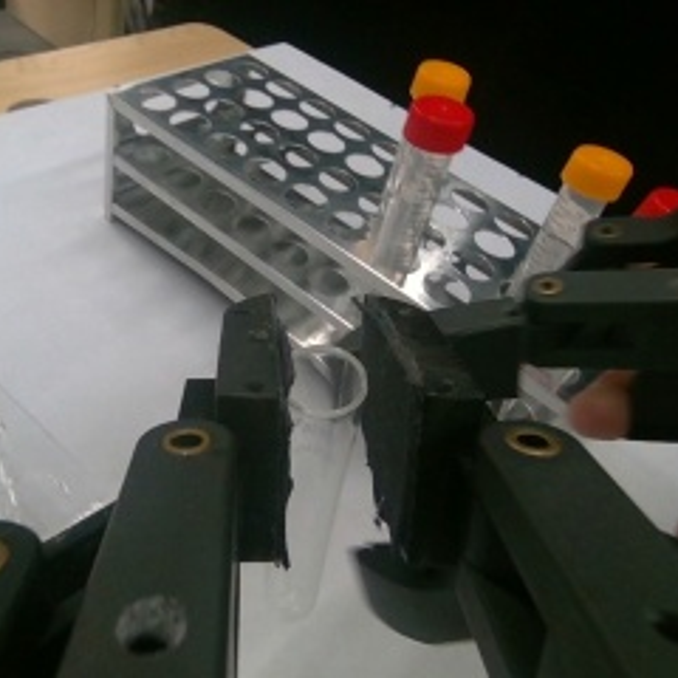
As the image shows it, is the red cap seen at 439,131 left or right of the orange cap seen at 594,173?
Left

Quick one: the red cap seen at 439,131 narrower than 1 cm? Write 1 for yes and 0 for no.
0

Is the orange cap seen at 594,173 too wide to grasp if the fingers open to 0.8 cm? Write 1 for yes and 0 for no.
1

